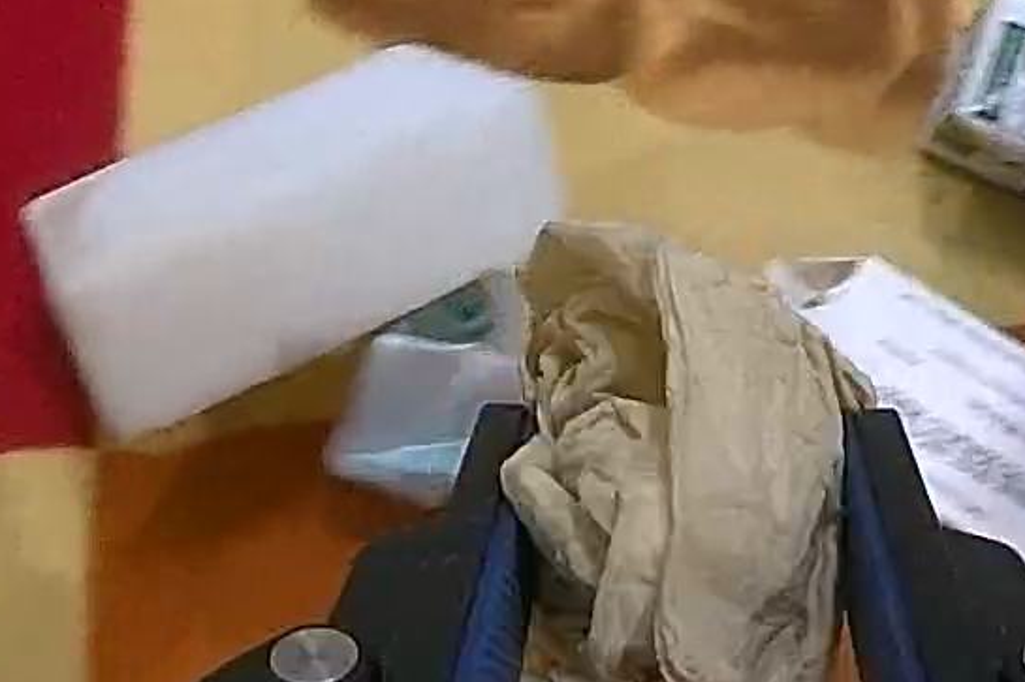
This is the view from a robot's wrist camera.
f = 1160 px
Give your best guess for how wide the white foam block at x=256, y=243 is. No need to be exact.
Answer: Roughly 4 cm
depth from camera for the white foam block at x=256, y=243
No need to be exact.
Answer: Roughly 17 cm
